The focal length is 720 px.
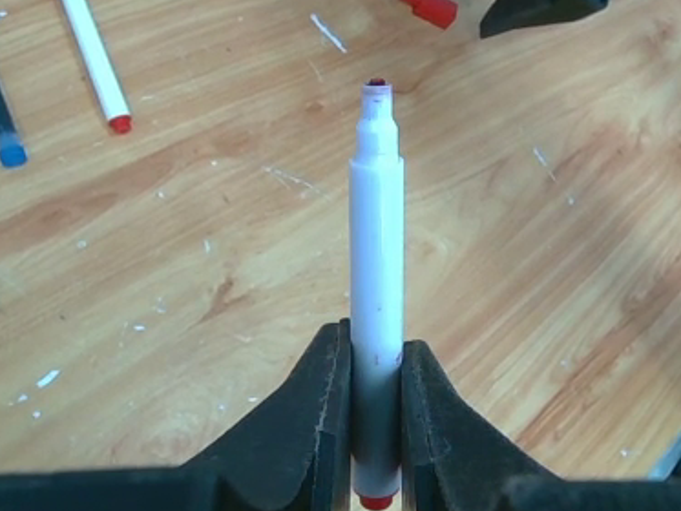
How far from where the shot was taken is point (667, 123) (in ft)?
1.594

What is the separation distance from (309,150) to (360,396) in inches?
9.31

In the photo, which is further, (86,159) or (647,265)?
(647,265)

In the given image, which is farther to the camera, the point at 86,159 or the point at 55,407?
the point at 86,159

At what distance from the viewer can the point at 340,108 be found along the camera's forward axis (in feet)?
1.198

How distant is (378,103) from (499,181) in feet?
0.977

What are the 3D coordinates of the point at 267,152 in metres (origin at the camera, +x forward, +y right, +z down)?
(0.339, -0.034, -0.048)

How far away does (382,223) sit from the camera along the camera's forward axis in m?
0.117

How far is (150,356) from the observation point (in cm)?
28.7

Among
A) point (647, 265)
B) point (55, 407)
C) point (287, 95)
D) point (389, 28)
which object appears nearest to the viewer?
point (55, 407)

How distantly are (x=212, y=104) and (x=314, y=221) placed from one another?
0.235ft

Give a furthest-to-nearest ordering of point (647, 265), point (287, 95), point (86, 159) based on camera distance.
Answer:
point (647, 265)
point (287, 95)
point (86, 159)

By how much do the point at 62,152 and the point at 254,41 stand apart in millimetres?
112

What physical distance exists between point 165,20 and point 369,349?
261 millimetres

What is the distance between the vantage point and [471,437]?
90 mm

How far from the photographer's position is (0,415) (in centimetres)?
25.8

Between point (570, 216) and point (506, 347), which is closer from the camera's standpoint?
point (506, 347)

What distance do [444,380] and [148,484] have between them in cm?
8.3

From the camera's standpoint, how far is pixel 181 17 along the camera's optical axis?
0.341 meters

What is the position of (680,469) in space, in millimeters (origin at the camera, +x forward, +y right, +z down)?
(388, 191, 121)

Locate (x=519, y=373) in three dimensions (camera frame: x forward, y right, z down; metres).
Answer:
(0.362, 0.092, 0.061)

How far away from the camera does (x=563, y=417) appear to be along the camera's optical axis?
0.366m

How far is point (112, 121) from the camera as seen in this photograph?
0.305m
